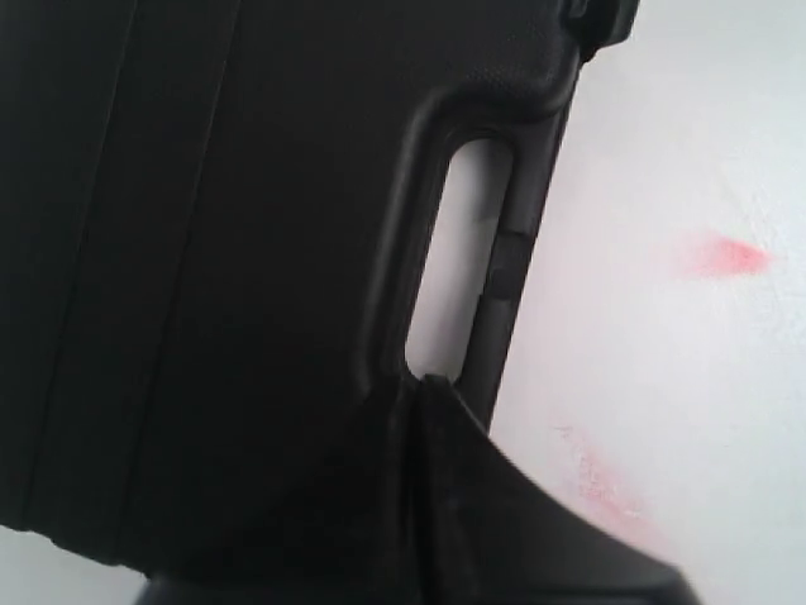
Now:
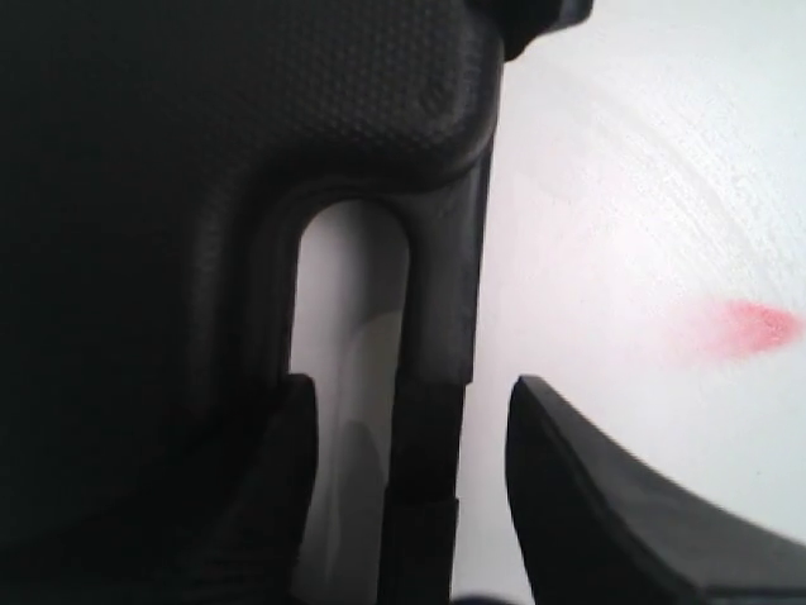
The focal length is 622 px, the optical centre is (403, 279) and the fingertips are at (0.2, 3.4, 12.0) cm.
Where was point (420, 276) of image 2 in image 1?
[515, 172]
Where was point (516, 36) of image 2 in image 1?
[587, 46]
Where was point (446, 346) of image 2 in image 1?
[525, 212]
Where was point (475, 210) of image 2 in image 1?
[554, 139]
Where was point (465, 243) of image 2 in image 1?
[545, 157]
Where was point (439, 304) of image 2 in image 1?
[523, 189]
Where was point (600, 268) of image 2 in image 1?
[635, 205]
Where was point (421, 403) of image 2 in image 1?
[505, 242]
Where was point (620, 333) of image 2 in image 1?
[641, 248]
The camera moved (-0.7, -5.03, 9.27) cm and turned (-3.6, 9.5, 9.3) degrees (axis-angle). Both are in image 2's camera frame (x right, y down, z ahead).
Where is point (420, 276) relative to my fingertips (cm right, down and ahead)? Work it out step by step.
Match in image 1: (515, 172)
Lens distortion: small
With the camera's turn undone = (515, 172) rotated by (3.6, -9.5, -9.3) degrees = (390, 125)
Shift in y = 125 - 276 = -151 px
Pixels from centre = 125 - 279 = -154 px
Depth = (focal length · move down - pixels from centre · move ahead) / shift = (622 · (-5.03) - (-154) · 9.27) / (-151) = (-3128.66 - (-1427.58)) / (-151) = -1701.08 / (-151) = 11.3 cm
Right of the camera = (x - centre x) · depth / focal length = (420 - 403) · 11.3 / 622 = 0.3 cm
Down from the camera = (y - centre y) · depth / focal length = (276 - 279) · 11.3 / 622 = -0.1 cm
Offset = (right, down, depth) - fingertips = (0.3, -0.1, 11.3) - (0.2, 3.4, 12.0) = (0.1, -3.5, -0.7) cm
Between the fingers? no
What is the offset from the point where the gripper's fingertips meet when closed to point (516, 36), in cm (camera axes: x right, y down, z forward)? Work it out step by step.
Match in image 1: (587, 46)
Lens distortion: small
With the camera's turn undone = (587, 46) rotated by (3.6, -9.5, -9.3) degrees = (440, -10)
Shift in x = 440 - 516 = -76 px
Pixels from centre = 440 - 403 = 37 px
Depth = (focal length · move right - pixels from centre · move ahead) / shift = (622 · (-0.7) - 37 · 9.27) / (-76) = (-435.4 - 342.99) / (-76) = -778.39 / (-76) = 10.2 cm
Right of the camera = (x - centre x) · depth / focal length = (516 - 403) · 10.2 / 622 = 1.9 cm
Down from the camera = (y - centre y) · depth / focal length = (36 - 279) · 10.2 / 622 = -4.0 cm
Offset = (right, down, depth) - fingertips = (1.9, -4.0, 10.2) - (0.2, 3.4, 12.0) = (1.7, -7.4, -1.8) cm
Between the fingers? no
